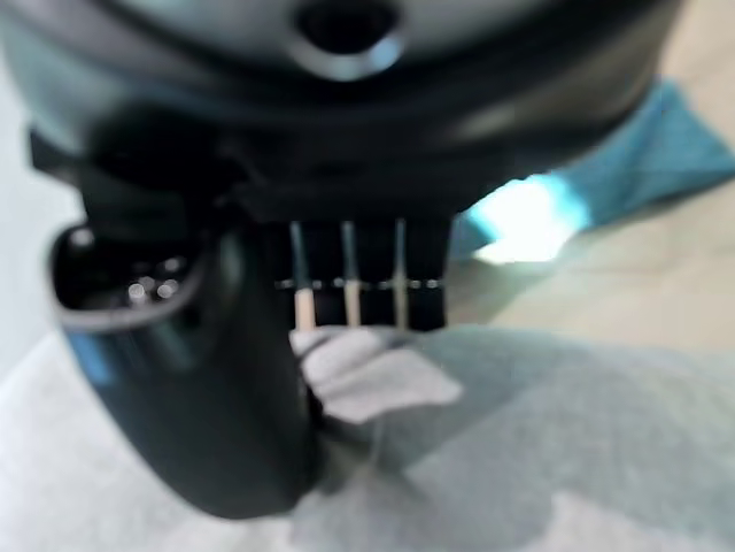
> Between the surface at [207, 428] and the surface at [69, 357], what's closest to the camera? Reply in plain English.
Of the surface at [69, 357] and the surface at [207, 428], the one nearer the lens is the surface at [207, 428].
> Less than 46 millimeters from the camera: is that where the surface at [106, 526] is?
no
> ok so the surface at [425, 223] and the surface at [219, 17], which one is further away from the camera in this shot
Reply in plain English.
Of the surface at [425, 223] and the surface at [219, 17], the one with the larger depth is the surface at [425, 223].
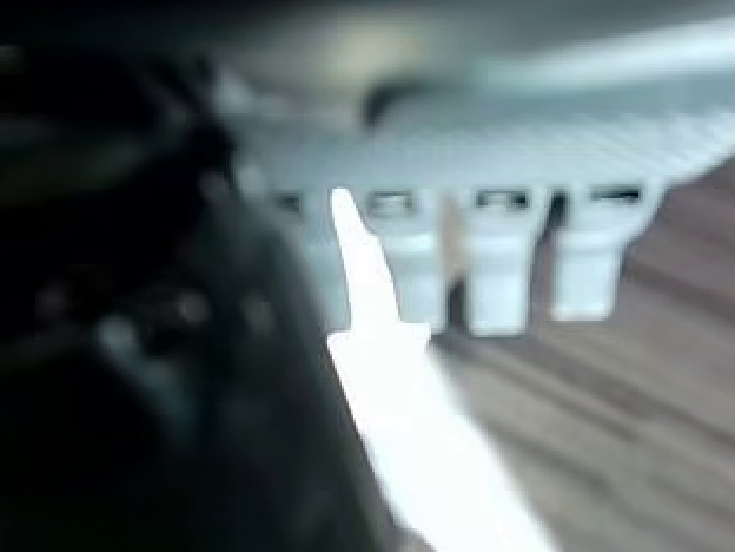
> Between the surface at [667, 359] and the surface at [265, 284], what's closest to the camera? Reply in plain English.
Of the surface at [265, 284] and the surface at [667, 359], the one nearer the lens is the surface at [265, 284].
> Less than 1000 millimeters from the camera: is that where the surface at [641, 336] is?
yes
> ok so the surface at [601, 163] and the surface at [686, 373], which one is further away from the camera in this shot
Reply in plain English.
Of the surface at [601, 163] and the surface at [686, 373], the one with the larger depth is the surface at [686, 373].
